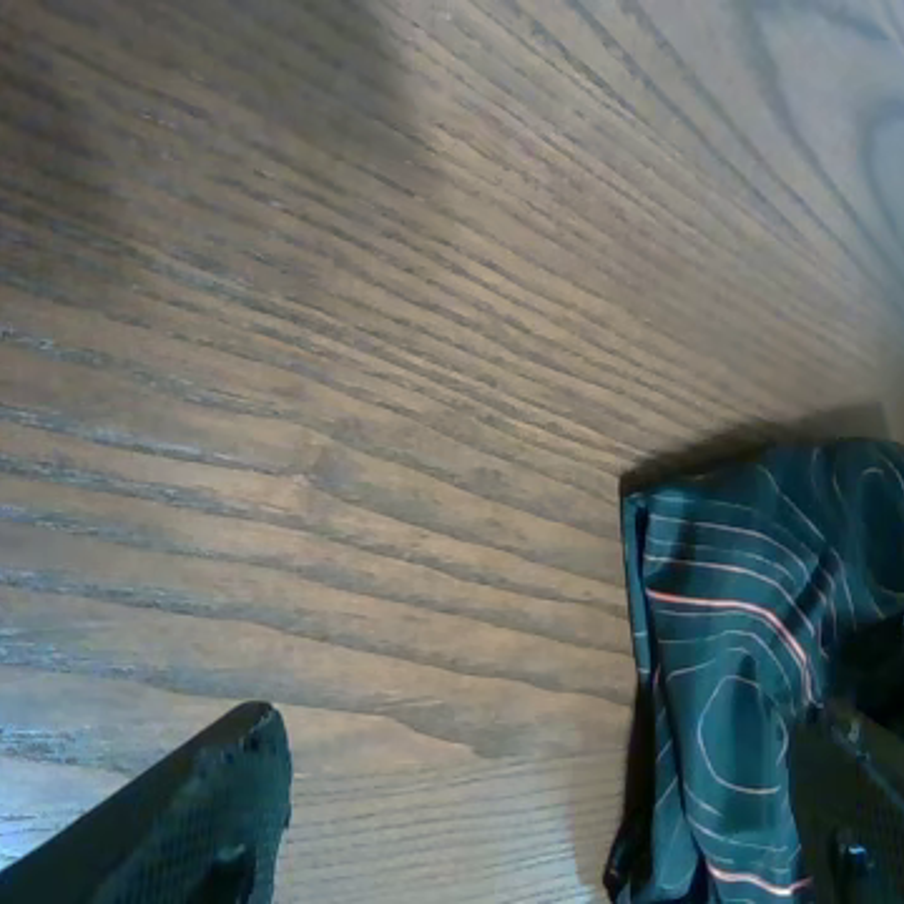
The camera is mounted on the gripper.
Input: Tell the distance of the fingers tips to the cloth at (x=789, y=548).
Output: 20.1 centimeters
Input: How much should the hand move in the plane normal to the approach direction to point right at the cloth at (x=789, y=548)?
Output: right: 8.5 centimeters; down: 7.9 centimeters
